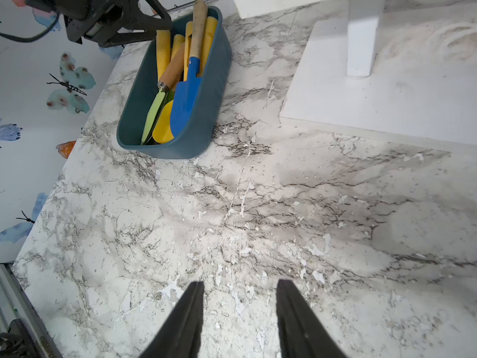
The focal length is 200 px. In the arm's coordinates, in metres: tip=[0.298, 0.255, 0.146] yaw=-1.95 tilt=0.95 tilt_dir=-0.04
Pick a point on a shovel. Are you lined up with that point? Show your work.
Shovel: pixel (185, 103)
Going straight down, the gripper lands at: (292, 284)
Gap right in the picture: about -0.119 m
Gap up in the picture: about 0.221 m
Picture right, in the arm's axes = (cos(yaw), sin(yaw)) = (cos(-1.95), sin(-1.95)) = (-0.370, -0.929)
Picture up, in the arm's axes = (-sin(yaw), cos(yaw)) = (0.929, -0.370)
Move = gap right * picture right + gap up * picture up = -0.119 * (-0.370, -0.929) + 0.221 * (0.929, -0.370) = (0.249, 0.029) m
Target = tip + move = (0.298, 0.255) + (0.249, 0.029) = (0.547, 0.284) m
Length of the move = sqrt(0.249^2 + 0.029^2) = 0.251 m
Lined up (within 0.02 m)? 0.251 >= 0.02, so no
